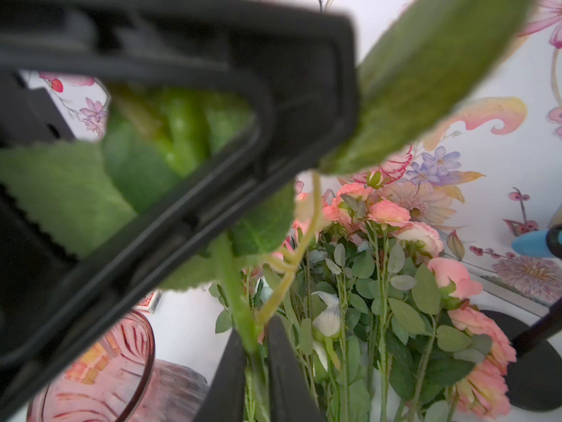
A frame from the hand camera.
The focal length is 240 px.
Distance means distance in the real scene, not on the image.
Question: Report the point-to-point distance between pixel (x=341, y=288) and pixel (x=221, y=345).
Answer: 21.8 cm.

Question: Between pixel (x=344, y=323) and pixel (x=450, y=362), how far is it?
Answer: 12.0 cm.

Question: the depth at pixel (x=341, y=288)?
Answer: 38.3 cm.

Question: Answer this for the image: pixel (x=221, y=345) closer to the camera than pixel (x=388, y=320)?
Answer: No.

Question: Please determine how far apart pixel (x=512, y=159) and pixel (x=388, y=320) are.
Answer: 25.8 cm.

